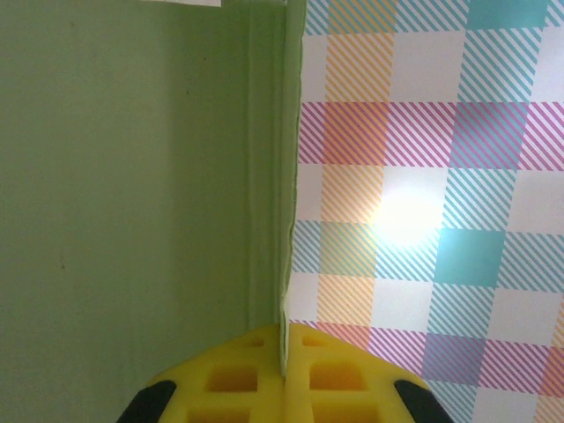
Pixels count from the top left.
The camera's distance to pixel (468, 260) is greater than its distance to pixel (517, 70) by 7 cm.
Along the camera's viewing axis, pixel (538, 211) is 47 cm out.
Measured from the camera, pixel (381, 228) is 52 cm away.
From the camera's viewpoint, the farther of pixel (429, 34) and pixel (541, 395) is pixel (541, 395).
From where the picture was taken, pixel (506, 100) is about 45 cm away.
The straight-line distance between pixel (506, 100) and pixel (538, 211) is 16 cm.
